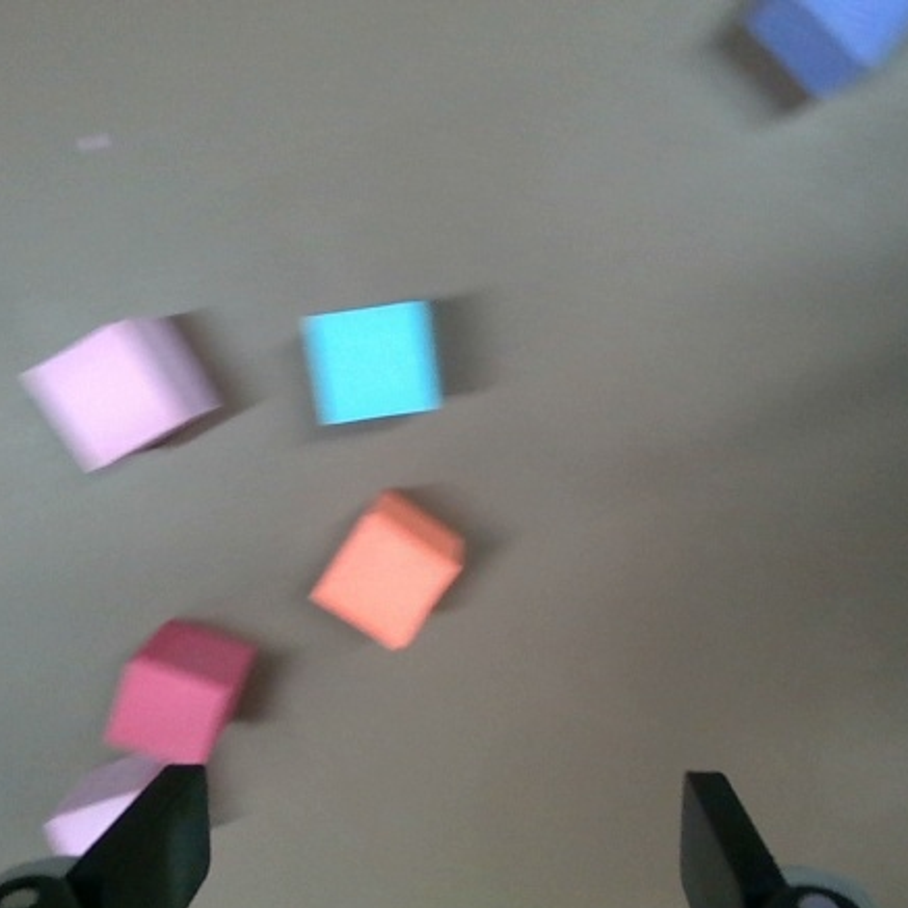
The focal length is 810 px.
(1) With an aperture of 4.3 cm, is the gripper wide enough for the orange block at (399, 555)? Answer in JSON.
Solution: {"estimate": false}
(2) In the photo, is the orange block at (399, 555) right or left of the pink block at (127, 385)? Answer in JSON.
Solution: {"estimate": "right"}
(3) From this view, does the light blue block at (372, 362) appear wider than 5 cm? Answer in JSON.
Solution: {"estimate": true}
(4) To drag the orange block at (399, 555) across to the light blue block at (372, 362), does it go up or down in the image? Answer in JSON.
Solution: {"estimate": "up"}
(5) The light blue block at (372, 362): which way does the pink block at (127, 385) have to move to get there, right or left? Answer in JSON.
Solution: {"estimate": "right"}
(6) quick one: in the image, would the orange block at (399, 555) go down or up to get to the pink block at (127, 385)? Answer in JSON.
Solution: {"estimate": "up"}
